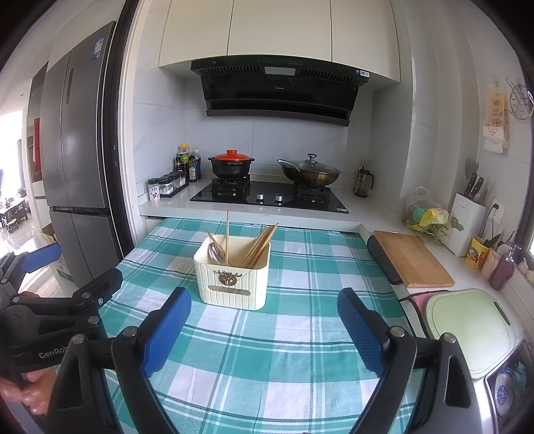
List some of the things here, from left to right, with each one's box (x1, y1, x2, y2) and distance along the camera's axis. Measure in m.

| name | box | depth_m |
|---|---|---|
| black range hood | [191, 55, 369, 126] | 0.928 |
| black gas stove | [191, 176, 348, 213] | 1.046 |
| cream utensil holder | [194, 235, 271, 310] | 0.430 |
| metal spoon | [208, 243, 225, 265] | 0.507 |
| black pot with red lid | [208, 150, 255, 179] | 0.987 |
| wooden cutting board | [373, 231, 455, 288] | 0.493 |

